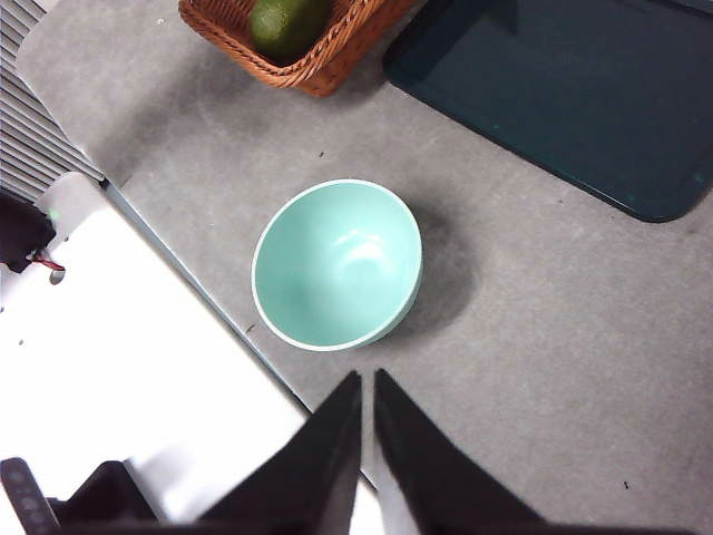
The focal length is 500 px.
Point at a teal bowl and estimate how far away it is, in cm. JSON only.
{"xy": [338, 255], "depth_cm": 38.9}
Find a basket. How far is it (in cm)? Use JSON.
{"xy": [358, 22], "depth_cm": 38.8}
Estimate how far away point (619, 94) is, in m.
0.359
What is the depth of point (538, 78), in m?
0.385
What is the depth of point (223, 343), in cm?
40.4
